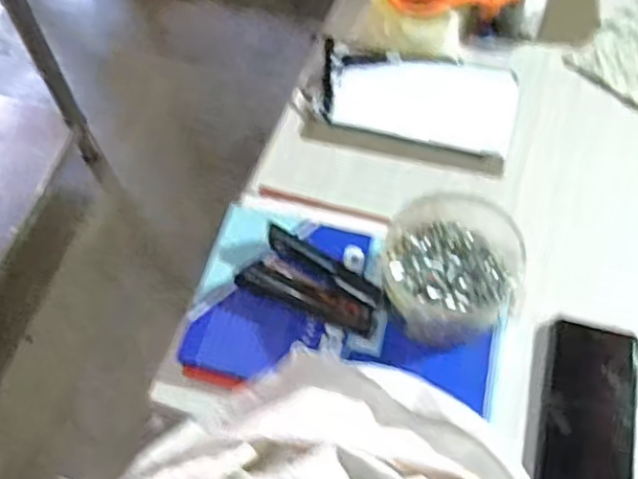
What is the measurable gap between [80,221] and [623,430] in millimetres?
1496

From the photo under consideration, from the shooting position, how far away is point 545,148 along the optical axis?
0.737m

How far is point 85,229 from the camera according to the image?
69.21 inches

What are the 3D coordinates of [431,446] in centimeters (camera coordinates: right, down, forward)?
(7.7, 14.1, 45.5)

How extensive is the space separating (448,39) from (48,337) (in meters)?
1.237

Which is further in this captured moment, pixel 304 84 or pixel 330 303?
pixel 304 84

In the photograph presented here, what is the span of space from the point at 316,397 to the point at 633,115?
20.24 inches

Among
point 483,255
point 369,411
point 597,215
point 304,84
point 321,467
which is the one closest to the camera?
point 321,467

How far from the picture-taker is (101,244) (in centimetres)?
175.1

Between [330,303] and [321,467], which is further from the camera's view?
[330,303]

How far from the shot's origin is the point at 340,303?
59.7 centimetres

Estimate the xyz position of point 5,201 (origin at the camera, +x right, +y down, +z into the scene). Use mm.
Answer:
(-772, -93, 1645)

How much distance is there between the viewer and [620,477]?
1.824 feet

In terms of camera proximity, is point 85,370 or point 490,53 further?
point 85,370

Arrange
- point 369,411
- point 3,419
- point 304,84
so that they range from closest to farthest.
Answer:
1. point 369,411
2. point 304,84
3. point 3,419

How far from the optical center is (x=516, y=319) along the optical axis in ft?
2.078

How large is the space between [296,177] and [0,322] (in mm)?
1100

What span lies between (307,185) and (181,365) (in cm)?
23.2

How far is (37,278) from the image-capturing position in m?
1.664

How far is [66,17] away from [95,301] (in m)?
1.001

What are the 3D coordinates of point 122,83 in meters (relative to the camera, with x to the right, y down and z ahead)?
(-0.599, -0.473, 2.034)

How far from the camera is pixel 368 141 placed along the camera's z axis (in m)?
0.747

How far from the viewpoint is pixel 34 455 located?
1.533 meters
